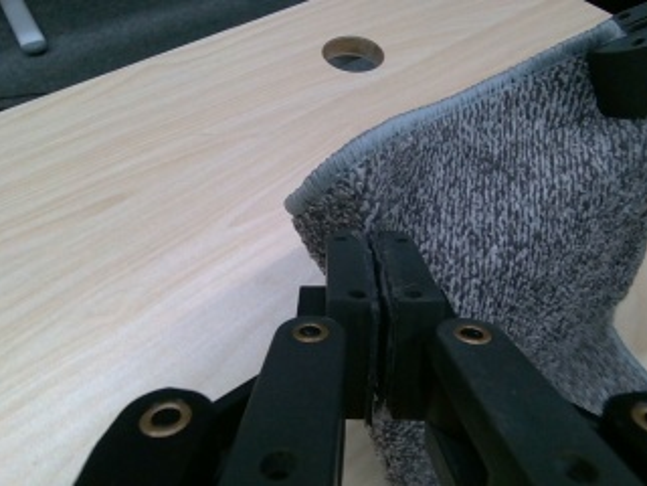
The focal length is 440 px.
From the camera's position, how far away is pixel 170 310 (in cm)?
22.1

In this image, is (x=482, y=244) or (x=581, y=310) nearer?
(x=482, y=244)

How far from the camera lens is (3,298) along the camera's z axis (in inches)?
8.64

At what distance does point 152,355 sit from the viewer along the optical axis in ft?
0.68

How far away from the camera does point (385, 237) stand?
105 mm

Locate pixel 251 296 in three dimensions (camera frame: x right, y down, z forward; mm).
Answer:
(-37, 28, 227)

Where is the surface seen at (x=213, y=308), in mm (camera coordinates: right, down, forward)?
(-55, 33, 222)

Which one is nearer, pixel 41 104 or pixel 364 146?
pixel 364 146

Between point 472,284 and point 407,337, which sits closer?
point 407,337

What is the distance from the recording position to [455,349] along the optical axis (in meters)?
0.07

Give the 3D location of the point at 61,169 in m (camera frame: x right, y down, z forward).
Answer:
(-0.160, -0.045, 0.269)

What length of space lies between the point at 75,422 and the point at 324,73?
0.903 ft

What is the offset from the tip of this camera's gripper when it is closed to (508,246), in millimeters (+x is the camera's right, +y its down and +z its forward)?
(50, -7, 30)

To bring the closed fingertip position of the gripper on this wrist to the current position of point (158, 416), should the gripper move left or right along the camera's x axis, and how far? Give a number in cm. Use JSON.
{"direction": "left", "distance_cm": 3.4}

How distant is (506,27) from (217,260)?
1.106 ft

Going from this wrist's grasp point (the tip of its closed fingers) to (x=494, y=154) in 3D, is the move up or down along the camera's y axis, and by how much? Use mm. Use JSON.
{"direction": "up", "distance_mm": 36}

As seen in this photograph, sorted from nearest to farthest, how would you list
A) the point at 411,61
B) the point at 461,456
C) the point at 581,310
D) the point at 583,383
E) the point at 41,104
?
the point at 461,456
the point at 581,310
the point at 583,383
the point at 41,104
the point at 411,61

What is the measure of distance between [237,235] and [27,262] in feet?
0.36

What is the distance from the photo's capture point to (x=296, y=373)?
63 mm

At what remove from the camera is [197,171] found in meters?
0.27

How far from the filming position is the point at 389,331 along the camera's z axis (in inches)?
3.22

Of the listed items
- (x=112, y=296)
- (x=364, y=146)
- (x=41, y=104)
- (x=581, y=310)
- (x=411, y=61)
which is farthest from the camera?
(x=411, y=61)

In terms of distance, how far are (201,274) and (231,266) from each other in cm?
1.6

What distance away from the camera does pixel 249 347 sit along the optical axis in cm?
21.2

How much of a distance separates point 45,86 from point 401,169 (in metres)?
1.46

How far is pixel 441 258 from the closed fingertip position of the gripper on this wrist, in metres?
0.04

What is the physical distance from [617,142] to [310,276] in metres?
0.15
